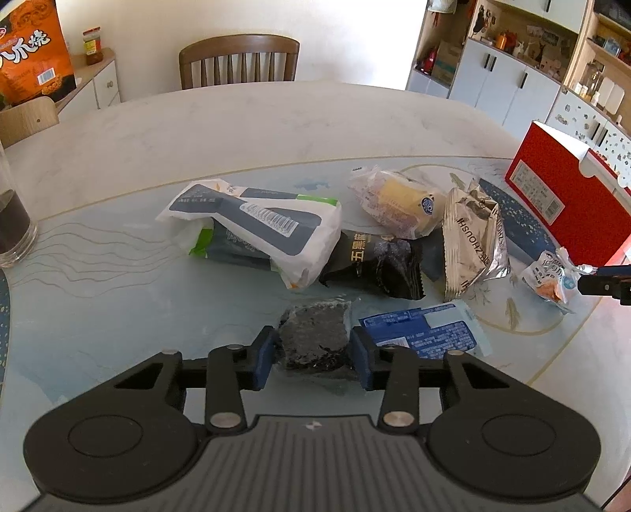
Is the camera more than 110 cm away from the spot at pixel (439, 129)? (Y/N)
N.
how far away is the spot at pixel (73, 143) from the camera in this shot
(in centimeters)
31.2 cm.
What is the depth value of the spot at pixel (508, 346)? (in centimeters)
19.3 cm.
Guess how far the spot at pixel (417, 220) is from the lens. (in centimeters)
22.8 cm.
Tell me the distance from the viewpoint to the spot at pixel (100, 152). (in centimeters)
29.7 cm.
Distance of the spot at pixel (73, 143) relative to the spot at pixel (439, 129)? (in centimeters)
61.2 cm.
How far off is the spot at pixel (493, 306) from whoever took this picture? (in centimeters)
21.7 cm.
